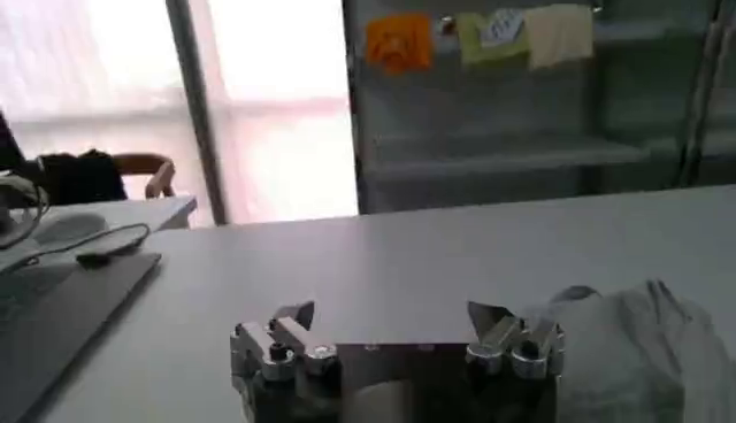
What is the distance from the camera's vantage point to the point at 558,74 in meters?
1.445

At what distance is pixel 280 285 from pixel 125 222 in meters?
0.433

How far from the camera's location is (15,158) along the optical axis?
78.7 cm

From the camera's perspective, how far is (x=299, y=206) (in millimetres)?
1818

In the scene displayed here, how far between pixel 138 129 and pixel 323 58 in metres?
0.912

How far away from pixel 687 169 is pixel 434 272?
1095 millimetres

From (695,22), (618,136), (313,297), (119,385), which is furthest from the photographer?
(618,136)

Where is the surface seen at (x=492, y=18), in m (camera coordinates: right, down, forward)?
(0.341, -0.546, 1.042)

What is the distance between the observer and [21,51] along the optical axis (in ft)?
5.222

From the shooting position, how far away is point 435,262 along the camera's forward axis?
47.1cm

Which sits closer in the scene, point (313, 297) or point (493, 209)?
point (313, 297)

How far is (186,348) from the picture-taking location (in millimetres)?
350

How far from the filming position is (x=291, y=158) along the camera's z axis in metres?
1.738

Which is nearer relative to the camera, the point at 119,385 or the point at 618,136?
the point at 119,385

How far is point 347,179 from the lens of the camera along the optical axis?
1762mm

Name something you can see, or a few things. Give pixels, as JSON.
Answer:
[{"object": "grey fabric", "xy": [644, 344]}]

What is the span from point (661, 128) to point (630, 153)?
107mm

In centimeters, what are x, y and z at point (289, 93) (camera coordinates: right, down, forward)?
(-34.7, -53.0, 163.8)
